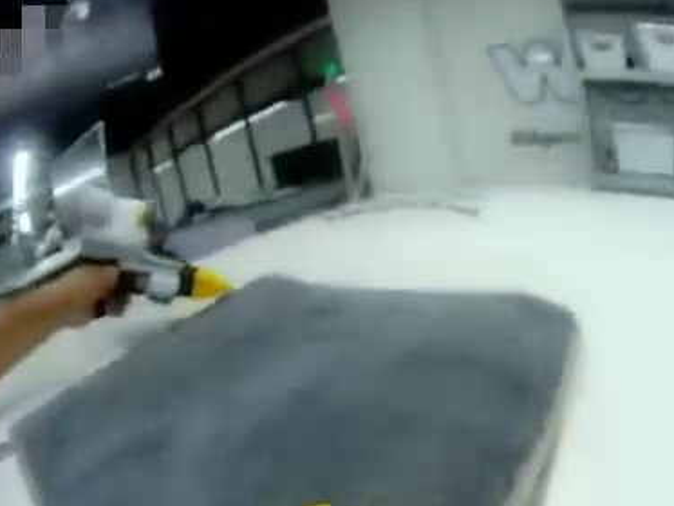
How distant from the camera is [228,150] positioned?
4.87m

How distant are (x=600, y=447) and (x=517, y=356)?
7.6 cm

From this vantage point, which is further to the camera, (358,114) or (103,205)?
(358,114)

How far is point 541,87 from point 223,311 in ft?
8.63

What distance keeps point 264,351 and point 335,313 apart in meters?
0.07

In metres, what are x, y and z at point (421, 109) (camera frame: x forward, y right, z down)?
(2.595, 0.603, -1.056)

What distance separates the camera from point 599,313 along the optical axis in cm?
24.9

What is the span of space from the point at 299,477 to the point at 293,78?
14.443ft

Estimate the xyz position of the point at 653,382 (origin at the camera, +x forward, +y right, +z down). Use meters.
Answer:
(0.158, 0.186, 0.062)

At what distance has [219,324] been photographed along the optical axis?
0.36 m

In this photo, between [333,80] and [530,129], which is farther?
[333,80]

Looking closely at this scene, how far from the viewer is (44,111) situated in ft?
2.14

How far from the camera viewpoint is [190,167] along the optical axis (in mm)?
5401

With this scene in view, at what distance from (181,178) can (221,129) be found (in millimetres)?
1214

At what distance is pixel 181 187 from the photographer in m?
5.61

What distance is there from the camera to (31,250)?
156.96 inches

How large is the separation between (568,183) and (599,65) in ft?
2.97

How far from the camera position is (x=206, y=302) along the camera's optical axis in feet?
1.57

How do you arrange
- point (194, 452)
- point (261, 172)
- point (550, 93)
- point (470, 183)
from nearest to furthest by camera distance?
point (194, 452) < point (550, 93) < point (470, 183) < point (261, 172)

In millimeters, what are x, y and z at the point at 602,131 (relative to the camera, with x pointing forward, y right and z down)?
(1857, 1593, -838)

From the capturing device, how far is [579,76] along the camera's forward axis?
154.9cm

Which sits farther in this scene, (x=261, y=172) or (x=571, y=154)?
(x=261, y=172)

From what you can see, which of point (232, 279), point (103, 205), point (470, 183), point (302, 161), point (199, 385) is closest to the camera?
point (199, 385)
